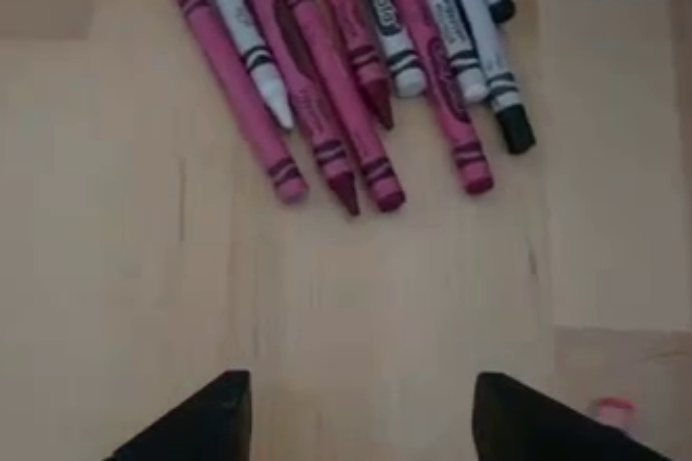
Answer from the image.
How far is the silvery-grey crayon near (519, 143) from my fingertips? 0.118 m.
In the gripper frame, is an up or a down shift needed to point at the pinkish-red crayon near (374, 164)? Up.
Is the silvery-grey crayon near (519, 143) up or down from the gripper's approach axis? Up.
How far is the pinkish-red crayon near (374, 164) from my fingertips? 0.100 m.
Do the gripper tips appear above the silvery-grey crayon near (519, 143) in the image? No.
